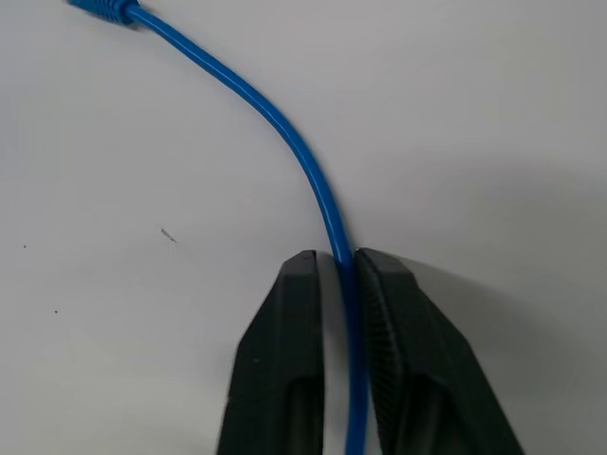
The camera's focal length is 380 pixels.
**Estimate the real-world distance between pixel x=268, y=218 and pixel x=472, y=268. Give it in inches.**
2.2 in

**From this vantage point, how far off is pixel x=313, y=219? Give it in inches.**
4.2 in

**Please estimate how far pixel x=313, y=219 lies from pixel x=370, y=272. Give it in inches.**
1.2 in

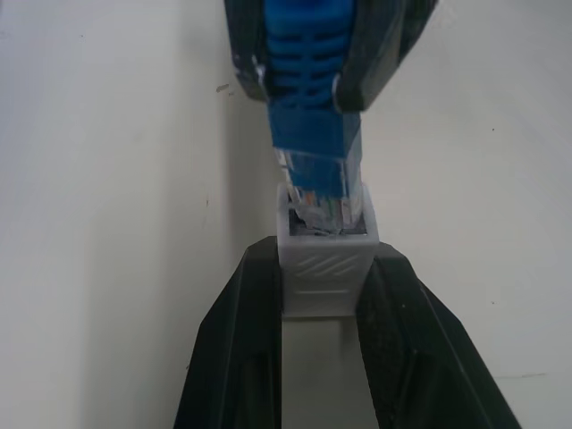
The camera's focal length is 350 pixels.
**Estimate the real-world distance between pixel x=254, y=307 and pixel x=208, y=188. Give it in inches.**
2.4 in

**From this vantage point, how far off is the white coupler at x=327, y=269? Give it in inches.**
3.0 in

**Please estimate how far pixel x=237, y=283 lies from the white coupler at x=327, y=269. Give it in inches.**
0.8 in

